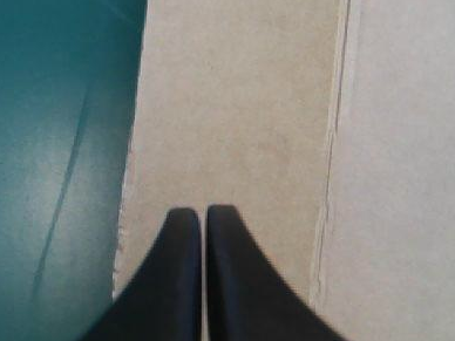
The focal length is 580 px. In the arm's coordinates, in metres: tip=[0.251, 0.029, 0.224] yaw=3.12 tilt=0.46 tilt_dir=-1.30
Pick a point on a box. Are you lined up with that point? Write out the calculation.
Box: pixel (248, 58)
Going straight down, the gripper lands at: (246, 191)
Offset right in the image ≈ 0.003 m
Offset up in the image ≈ 0.060 m
Image right, in the arm's axes = (cos(yaw), sin(yaw)) = (cos(3.12), sin(3.12)) = (-1.000, 0.022)
Image up, in the arm's axes = (-sin(yaw), cos(yaw)) = (-0.022, -1.000)
Move = offset right × image right + offset up × image up = 0.003 × (-1.000, 0.022) + 0.060 × (-0.022, -1.000) = (-0.004, -0.060) m
New position = tip + move = (0.251, 0.029) + (-0.004, -0.060) = (0.247, -0.031) m
Distance to move = √((-0.004)² + (-0.060)²) = 0.060 m
Lined up (within 0.02 m)? 0.060 ≥ 0.02, so no
